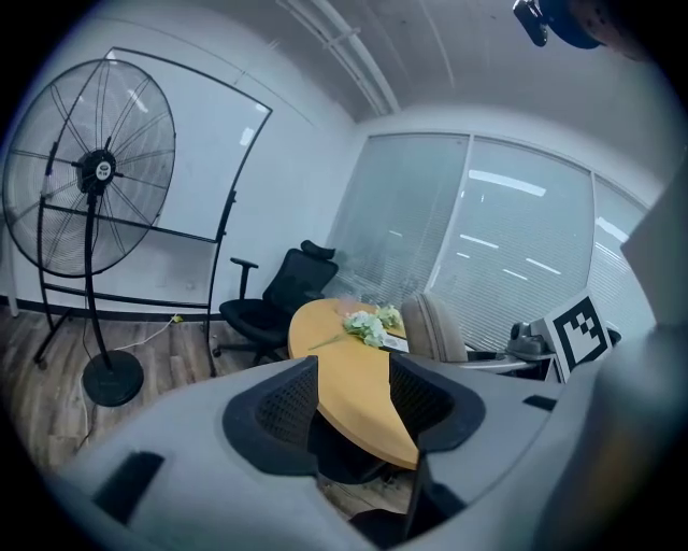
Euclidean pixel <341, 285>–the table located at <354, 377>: 1146mm.
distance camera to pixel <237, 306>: 902mm.
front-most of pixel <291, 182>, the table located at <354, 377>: The table located at <354, 377>.
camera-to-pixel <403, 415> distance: 73mm.
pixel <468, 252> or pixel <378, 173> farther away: Pixel <378, 173>.
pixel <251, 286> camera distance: 1357mm.
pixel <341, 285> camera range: 1505mm.
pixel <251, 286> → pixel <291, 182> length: 1012mm.
